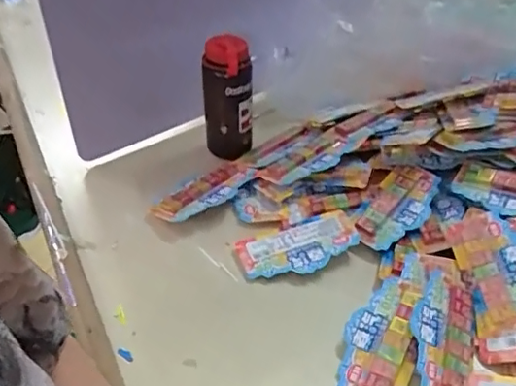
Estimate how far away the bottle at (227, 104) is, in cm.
76.1
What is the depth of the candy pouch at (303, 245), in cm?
67.5
